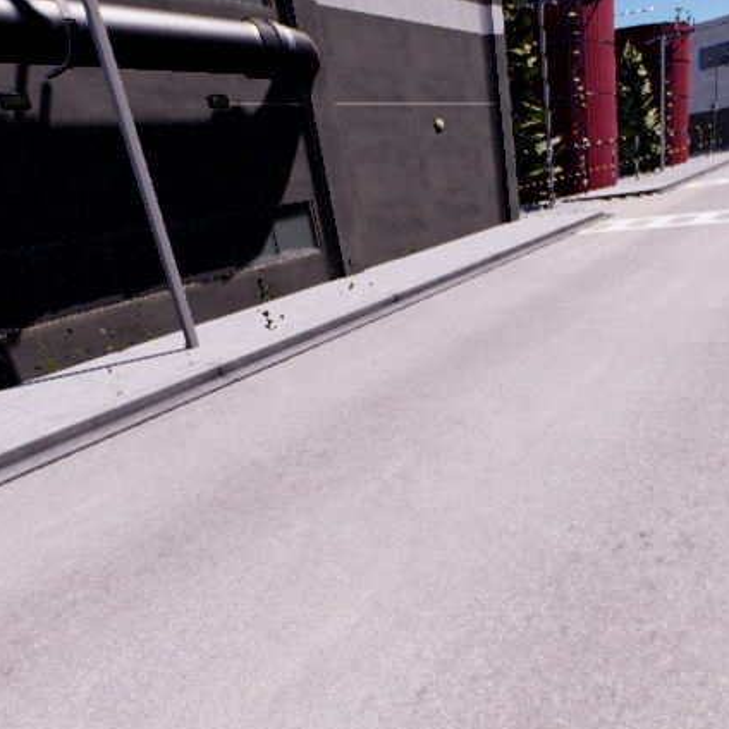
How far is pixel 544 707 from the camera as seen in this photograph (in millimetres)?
2795

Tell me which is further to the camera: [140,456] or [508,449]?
[140,456]

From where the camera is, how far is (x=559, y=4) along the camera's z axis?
32.8 metres

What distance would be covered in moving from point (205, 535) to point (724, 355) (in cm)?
652

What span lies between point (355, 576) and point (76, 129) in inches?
446

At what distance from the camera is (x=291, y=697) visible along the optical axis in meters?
3.21

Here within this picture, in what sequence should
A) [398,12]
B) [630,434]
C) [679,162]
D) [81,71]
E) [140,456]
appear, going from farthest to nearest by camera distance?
[679,162]
[398,12]
[81,71]
[140,456]
[630,434]

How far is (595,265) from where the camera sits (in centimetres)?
1360

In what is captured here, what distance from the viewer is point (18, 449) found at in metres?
7.63

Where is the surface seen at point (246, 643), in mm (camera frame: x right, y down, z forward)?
(-780, 1883, 3702)

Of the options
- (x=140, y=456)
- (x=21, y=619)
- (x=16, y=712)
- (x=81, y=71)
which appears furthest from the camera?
(x=81, y=71)

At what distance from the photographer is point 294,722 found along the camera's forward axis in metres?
3.04

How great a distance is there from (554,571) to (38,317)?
11203 mm

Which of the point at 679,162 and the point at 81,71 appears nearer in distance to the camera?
the point at 81,71

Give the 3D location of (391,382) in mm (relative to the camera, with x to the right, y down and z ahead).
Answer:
(417, 281, 8112)

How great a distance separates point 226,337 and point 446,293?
538 cm

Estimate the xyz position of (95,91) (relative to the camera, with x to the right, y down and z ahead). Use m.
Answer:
(-5.43, -5.52, 11.88)

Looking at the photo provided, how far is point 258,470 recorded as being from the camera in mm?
6179

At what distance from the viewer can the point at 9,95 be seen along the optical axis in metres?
10.7

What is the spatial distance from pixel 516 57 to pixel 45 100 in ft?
86.6

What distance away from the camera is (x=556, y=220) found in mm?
22348

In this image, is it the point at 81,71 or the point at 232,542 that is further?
the point at 81,71

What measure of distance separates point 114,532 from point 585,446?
4.69m
